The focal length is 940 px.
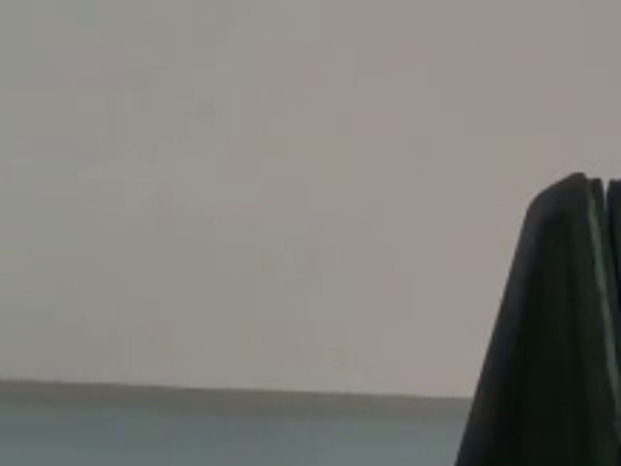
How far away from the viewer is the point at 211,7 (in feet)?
1.440

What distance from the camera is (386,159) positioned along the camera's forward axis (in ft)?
1.205

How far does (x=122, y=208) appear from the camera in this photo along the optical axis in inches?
14.39

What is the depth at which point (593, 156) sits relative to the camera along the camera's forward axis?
1.173ft

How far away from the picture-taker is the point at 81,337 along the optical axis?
13.06 inches

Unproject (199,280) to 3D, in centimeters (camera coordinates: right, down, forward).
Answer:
(-3.6, 1.6, 34.0)

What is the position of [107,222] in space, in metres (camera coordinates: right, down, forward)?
(-0.069, -0.003, 0.361)

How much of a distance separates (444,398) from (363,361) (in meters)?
0.029

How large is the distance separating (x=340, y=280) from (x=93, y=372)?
0.084m

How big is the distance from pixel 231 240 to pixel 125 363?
55mm

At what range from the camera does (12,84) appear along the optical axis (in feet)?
1.362

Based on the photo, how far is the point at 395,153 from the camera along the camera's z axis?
0.369m

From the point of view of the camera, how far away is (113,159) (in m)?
0.381

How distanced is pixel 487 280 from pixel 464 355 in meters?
0.031

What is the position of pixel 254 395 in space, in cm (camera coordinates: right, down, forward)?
(-1.7, 5.3, 32.0)

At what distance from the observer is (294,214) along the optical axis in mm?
355
